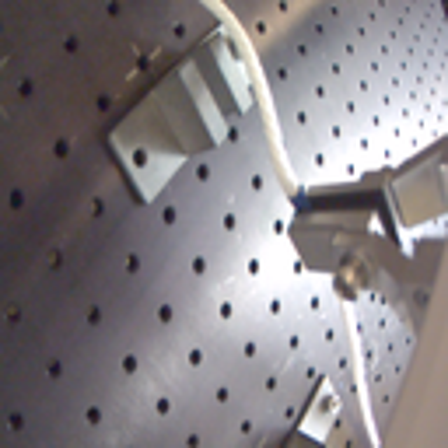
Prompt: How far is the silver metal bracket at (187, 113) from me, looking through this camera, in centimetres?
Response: 14.5 cm.

